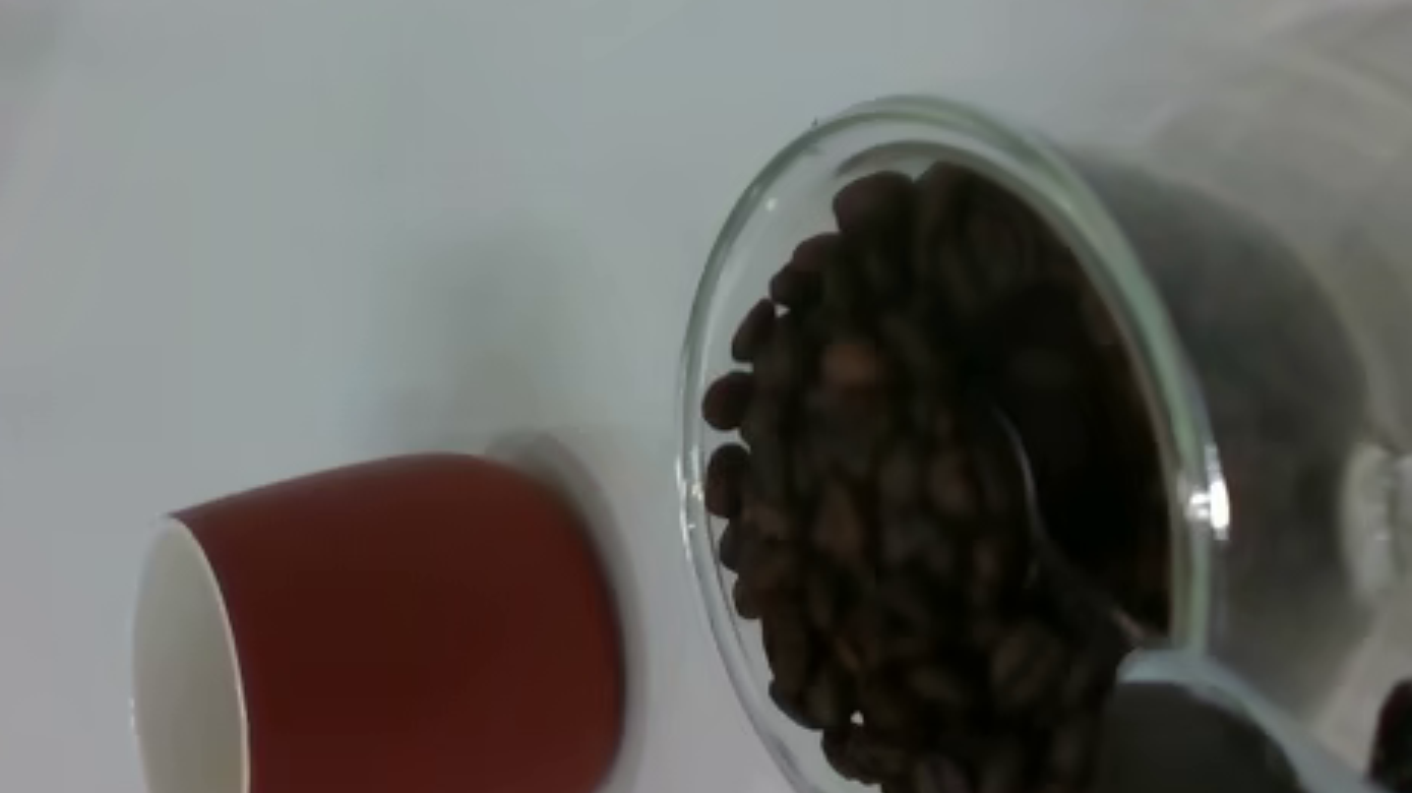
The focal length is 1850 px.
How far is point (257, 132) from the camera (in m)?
0.571
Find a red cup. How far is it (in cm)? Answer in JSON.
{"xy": [382, 663], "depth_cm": 37.1}
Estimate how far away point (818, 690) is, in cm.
22.1
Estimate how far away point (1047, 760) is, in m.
0.198
